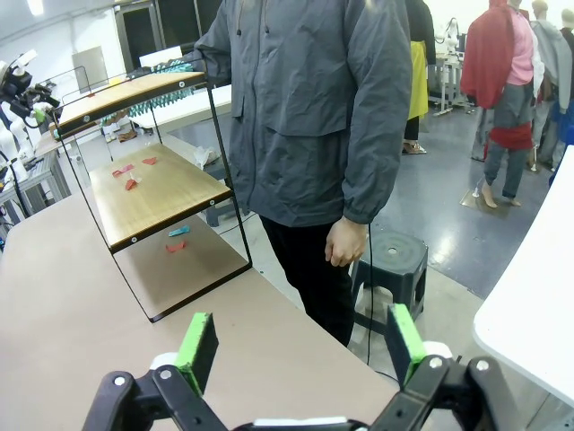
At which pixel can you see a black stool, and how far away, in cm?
[395, 260], 123.3 cm

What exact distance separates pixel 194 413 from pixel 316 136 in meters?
0.579

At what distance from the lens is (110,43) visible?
4686 millimetres

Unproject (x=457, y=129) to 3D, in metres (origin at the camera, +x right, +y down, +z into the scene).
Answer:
(2.092, -1.171, 3.457)

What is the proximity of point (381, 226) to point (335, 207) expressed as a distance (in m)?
1.455

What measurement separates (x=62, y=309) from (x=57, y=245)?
0.955 feet

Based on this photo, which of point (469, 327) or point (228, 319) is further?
point (469, 327)

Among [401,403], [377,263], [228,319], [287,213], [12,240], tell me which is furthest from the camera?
[377,263]

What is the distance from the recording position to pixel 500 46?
1.438 m

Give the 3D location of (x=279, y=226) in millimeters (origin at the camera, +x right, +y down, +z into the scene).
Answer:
(-20, 3, 830)

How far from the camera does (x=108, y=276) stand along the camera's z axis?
23.79 inches

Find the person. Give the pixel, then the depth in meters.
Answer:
(314, 108), 0.583 meters

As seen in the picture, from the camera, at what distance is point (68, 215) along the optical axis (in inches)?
34.27

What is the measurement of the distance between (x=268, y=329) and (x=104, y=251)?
1.538ft

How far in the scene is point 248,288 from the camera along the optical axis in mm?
540

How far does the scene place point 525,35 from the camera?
1.323 meters

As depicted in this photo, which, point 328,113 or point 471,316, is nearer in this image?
point 328,113

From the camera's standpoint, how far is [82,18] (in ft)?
13.322

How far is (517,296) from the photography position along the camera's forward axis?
430 millimetres
